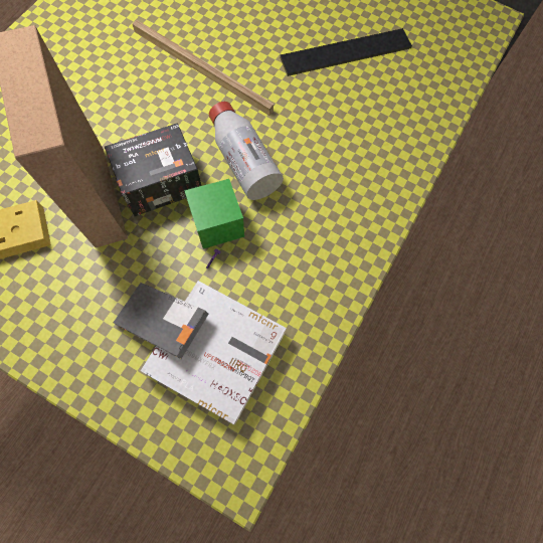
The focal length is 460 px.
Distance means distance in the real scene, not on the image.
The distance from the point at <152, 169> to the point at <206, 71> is 18.1 centimeters.
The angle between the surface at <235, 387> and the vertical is 90°.
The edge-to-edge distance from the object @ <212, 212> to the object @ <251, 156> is 1.3 centimeters.
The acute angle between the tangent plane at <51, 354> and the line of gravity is 90°.
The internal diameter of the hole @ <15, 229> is 0.9 centimeters.
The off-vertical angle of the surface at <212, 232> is 0°.
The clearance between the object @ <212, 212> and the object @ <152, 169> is 1.8 centimeters.
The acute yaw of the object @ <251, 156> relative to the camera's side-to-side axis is 62°.
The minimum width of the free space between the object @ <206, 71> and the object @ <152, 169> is 10.2 centimeters.
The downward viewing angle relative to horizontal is 71°.
